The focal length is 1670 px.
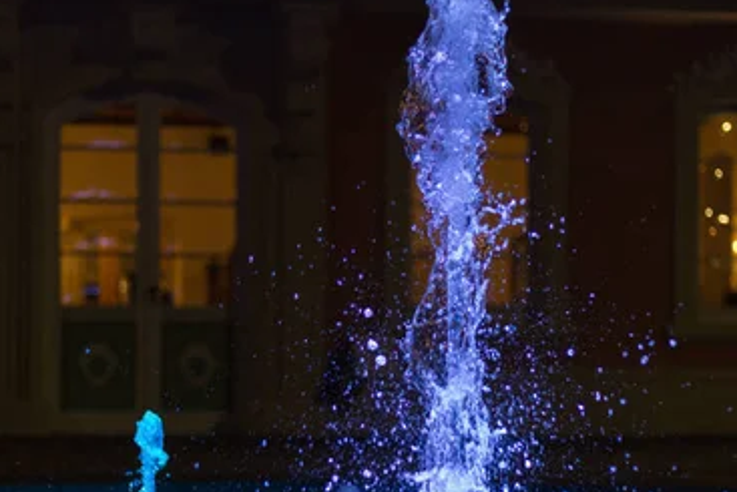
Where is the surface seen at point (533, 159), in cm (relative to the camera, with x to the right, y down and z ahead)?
(152, -79, 1543)

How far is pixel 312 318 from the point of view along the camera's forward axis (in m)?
14.8

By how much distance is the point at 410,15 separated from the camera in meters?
15.2

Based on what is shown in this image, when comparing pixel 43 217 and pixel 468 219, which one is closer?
pixel 468 219

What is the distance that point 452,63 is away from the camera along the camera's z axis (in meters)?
6.84

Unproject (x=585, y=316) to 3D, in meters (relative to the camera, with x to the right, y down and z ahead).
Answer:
(2.01, 0.65, 15.50)

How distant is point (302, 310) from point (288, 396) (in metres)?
0.77

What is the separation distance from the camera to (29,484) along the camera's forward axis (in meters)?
8.59

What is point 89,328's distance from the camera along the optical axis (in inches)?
589

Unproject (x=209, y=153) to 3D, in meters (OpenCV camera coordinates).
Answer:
(-1.44, -0.84, 15.23)

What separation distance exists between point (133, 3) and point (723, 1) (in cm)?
537

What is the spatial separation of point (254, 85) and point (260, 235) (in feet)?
4.45

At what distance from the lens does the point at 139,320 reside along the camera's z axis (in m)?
15.0

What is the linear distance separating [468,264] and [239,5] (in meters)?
8.99

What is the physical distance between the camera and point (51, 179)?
14.9 metres

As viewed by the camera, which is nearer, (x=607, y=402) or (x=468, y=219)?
(x=468, y=219)

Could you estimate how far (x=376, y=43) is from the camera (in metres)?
15.2

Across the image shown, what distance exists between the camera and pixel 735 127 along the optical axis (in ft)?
51.9

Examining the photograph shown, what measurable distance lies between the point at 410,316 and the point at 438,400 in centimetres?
919

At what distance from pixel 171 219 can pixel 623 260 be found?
4.15 meters

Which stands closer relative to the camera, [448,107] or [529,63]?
[448,107]
